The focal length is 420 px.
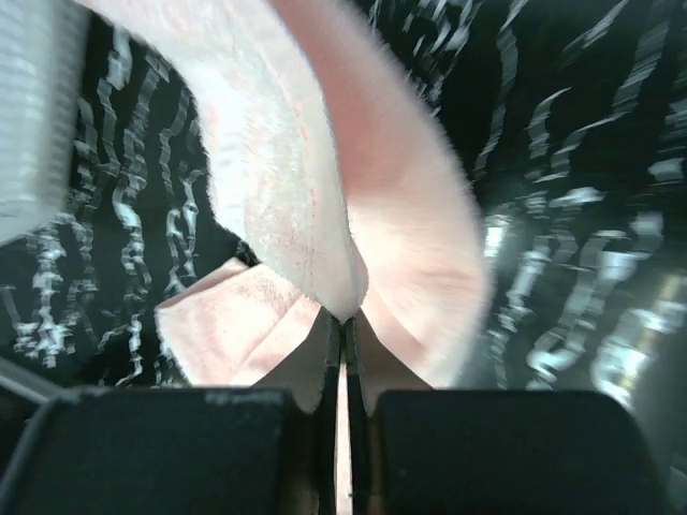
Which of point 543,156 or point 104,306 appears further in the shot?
point 104,306

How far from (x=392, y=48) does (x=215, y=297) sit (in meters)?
0.221

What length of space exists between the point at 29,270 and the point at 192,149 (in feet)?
0.715

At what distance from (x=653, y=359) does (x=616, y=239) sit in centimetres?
8.2

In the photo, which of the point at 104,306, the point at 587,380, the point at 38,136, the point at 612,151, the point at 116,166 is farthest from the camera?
the point at 104,306

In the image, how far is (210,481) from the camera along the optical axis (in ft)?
0.098

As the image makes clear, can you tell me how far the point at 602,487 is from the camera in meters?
0.029

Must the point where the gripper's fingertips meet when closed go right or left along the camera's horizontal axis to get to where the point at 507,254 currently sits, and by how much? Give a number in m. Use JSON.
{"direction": "right", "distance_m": 0.108}

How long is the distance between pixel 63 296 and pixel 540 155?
1.381 ft

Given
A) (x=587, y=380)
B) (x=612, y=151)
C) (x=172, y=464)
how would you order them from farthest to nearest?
1. (x=587, y=380)
2. (x=612, y=151)
3. (x=172, y=464)

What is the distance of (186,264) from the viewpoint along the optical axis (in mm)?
348

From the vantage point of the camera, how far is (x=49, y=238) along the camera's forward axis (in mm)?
383

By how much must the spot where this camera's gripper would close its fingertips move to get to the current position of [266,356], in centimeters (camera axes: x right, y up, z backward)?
(-6.0, -5.3, -17.2)

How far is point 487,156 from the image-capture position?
0.892 ft

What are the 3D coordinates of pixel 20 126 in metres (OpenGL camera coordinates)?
(-0.230, 0.096, -0.292)

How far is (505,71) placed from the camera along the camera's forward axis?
0.261 metres

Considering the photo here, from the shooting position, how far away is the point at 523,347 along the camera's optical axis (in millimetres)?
287

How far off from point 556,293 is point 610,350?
0.166 feet

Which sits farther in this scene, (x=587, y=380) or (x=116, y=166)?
(x=116, y=166)

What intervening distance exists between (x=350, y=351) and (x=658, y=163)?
0.247 meters

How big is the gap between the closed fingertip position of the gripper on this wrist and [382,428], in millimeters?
108

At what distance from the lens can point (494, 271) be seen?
0.283m

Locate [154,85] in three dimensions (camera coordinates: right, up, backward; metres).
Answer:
(-0.152, 0.139, -0.327)

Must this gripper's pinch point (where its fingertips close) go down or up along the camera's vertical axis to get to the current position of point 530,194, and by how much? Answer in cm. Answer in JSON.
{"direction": "up", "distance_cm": 6.3}

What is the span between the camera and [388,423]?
1.57 inches

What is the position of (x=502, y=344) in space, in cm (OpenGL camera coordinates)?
(10.7, -5.7, -29.0)
